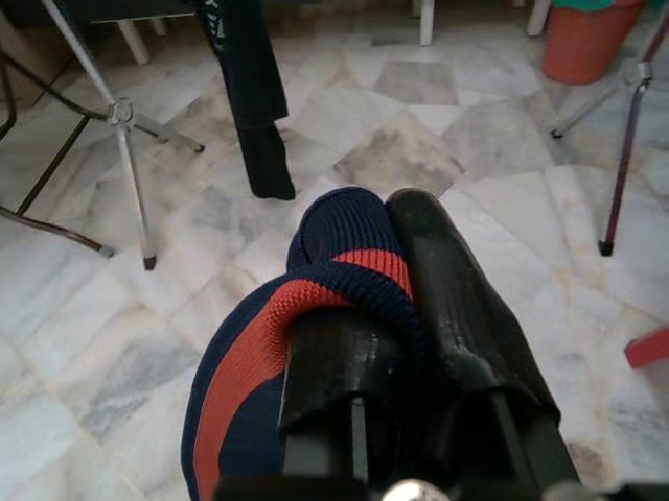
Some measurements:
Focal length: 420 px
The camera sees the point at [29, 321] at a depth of 98.5 cm.
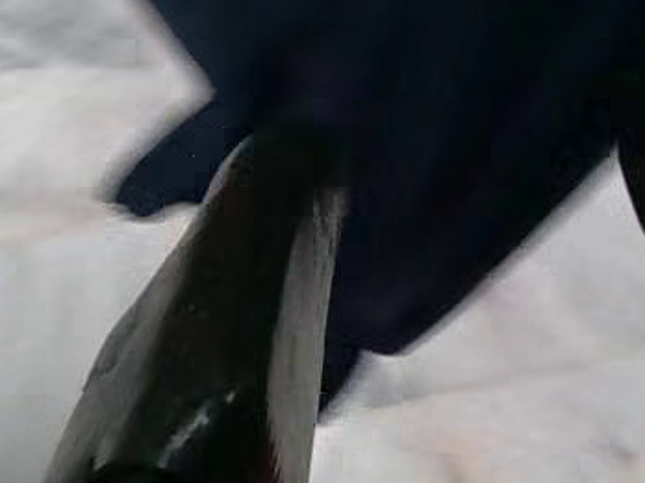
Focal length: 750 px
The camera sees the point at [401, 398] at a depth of 86.7 cm.
